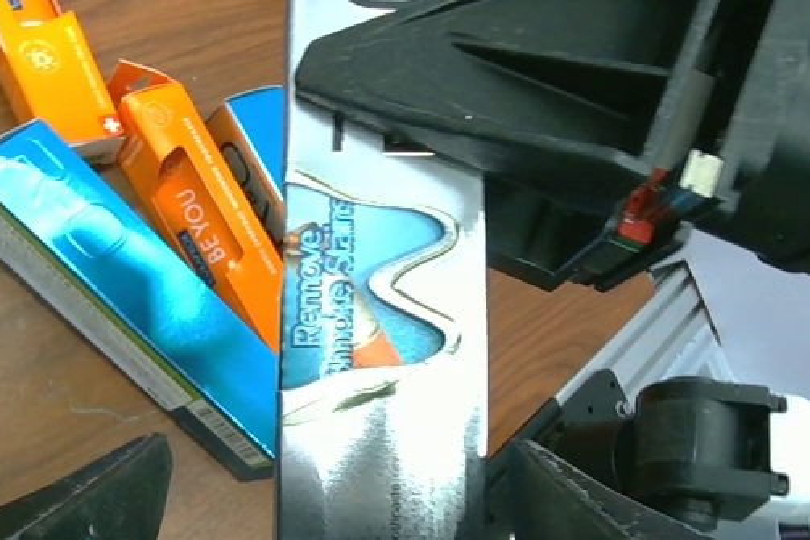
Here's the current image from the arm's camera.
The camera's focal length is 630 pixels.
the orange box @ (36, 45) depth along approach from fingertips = 8.3 in
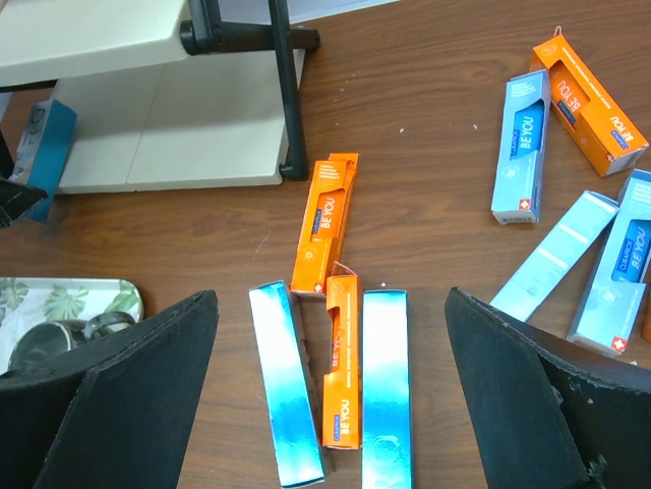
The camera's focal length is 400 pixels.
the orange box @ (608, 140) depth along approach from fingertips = 9.5 in
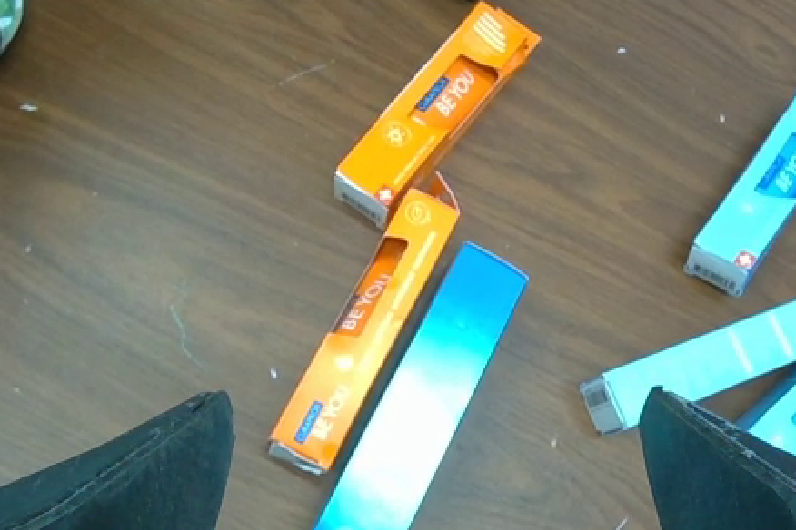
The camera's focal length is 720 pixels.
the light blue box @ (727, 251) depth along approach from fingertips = 8.8 in
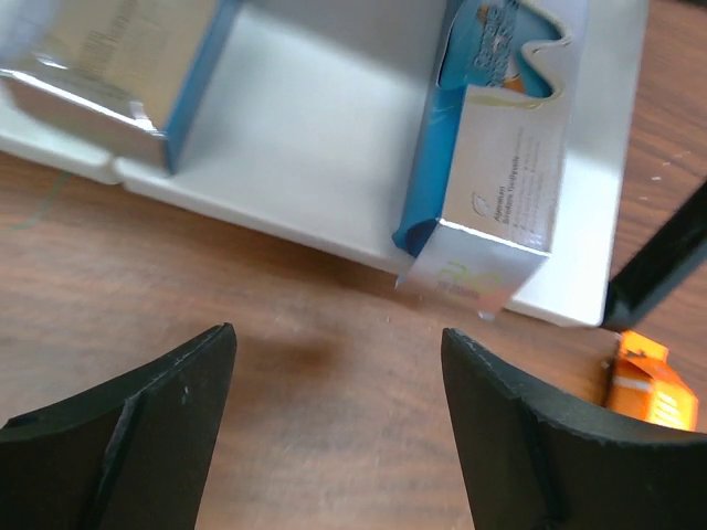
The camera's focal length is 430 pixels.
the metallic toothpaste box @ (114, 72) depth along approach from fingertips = 1.6 in
